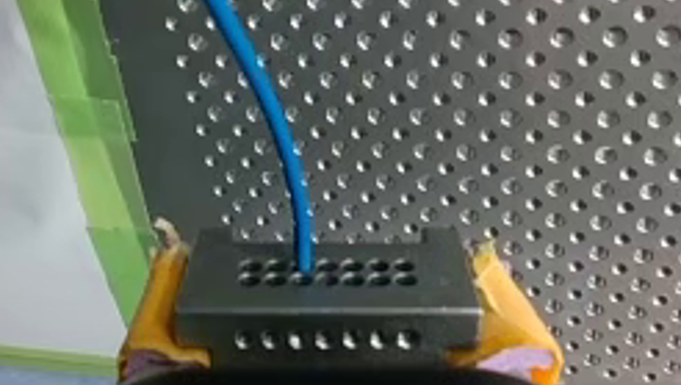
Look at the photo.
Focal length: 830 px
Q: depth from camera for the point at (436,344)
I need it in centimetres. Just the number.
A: 12.2
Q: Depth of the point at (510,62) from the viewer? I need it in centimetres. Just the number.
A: 35.2
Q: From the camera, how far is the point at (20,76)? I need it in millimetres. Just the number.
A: 418
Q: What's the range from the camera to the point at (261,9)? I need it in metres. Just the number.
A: 0.360
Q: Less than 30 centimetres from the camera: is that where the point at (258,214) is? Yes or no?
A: no
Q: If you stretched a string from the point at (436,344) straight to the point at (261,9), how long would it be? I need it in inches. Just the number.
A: 10.4
